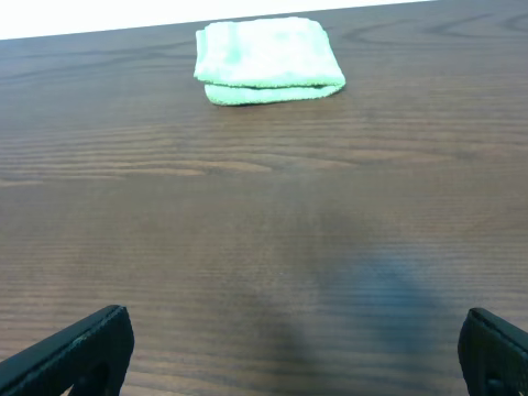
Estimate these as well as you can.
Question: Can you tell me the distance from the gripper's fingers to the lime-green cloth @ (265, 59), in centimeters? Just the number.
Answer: 33.5

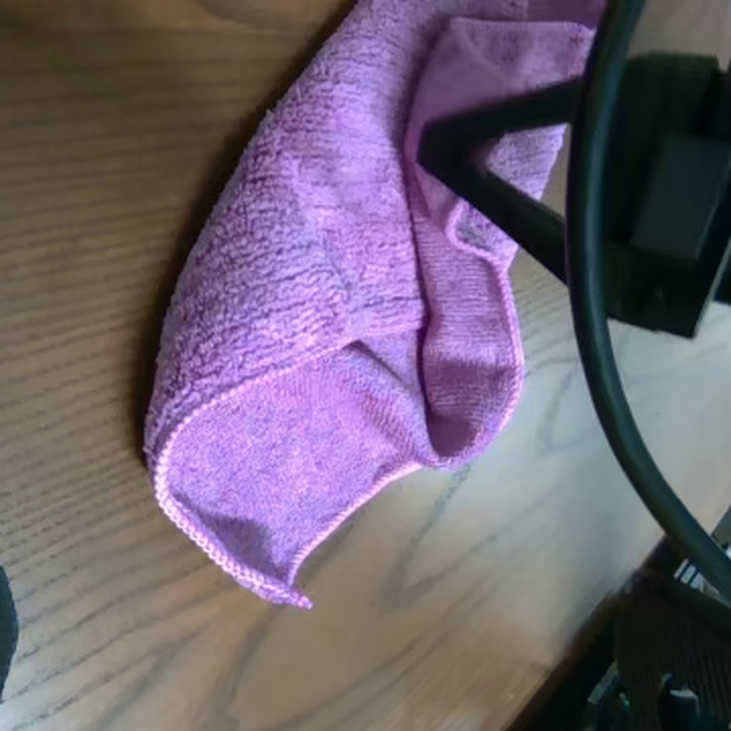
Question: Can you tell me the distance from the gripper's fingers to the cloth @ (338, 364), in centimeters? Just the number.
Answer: 13.9

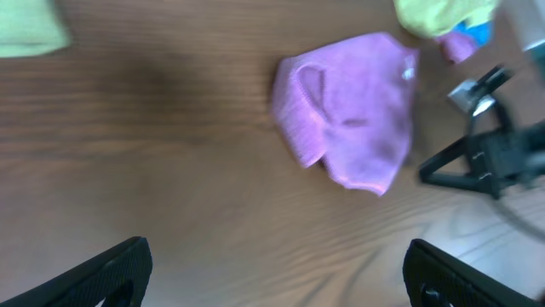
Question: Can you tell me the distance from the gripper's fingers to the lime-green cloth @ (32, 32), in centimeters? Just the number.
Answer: 28.2

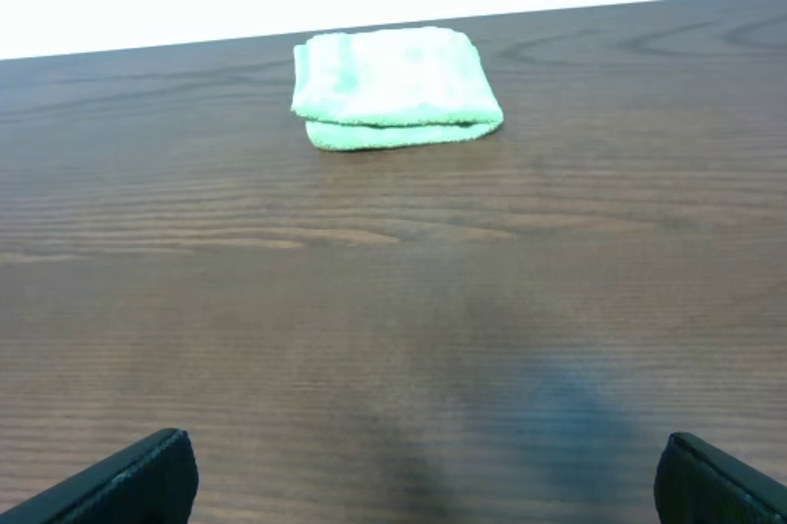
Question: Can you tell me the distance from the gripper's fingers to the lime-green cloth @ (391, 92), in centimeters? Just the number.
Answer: 33.0

